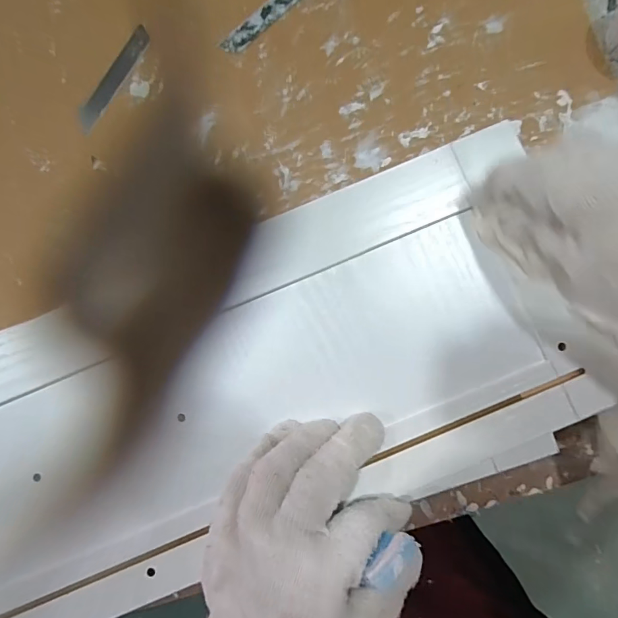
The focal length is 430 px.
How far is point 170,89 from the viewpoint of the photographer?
0.35 m

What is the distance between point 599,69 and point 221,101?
301 millimetres

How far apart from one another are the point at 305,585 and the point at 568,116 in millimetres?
367

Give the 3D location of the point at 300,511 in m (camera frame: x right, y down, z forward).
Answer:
(-0.004, 0.100, 0.212)

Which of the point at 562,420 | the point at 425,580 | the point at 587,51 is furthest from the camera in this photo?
the point at 425,580

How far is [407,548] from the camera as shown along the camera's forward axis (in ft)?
0.64

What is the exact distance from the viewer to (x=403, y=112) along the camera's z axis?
0.34m

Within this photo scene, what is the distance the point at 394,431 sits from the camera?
9.81 inches

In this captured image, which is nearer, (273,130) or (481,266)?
(481,266)

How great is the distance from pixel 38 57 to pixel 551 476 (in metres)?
0.52

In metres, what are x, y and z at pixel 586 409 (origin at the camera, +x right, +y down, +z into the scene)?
(0.157, 0.057, 0.243)

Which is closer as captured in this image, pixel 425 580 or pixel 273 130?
pixel 273 130

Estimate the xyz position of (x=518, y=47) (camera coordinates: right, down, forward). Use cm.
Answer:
(16.7, -20.8, 33.8)

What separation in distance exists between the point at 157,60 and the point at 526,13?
30.0 cm

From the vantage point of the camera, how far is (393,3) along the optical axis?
1.135 ft

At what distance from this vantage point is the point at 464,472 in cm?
25.4

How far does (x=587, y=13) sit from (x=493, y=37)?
0.255ft

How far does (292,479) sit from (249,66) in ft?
1.03

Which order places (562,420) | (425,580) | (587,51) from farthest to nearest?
(425,580)
(587,51)
(562,420)

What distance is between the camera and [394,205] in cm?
26.2

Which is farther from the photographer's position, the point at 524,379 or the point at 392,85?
the point at 392,85

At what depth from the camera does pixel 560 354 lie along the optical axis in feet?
0.81

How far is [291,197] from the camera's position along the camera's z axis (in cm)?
33.7
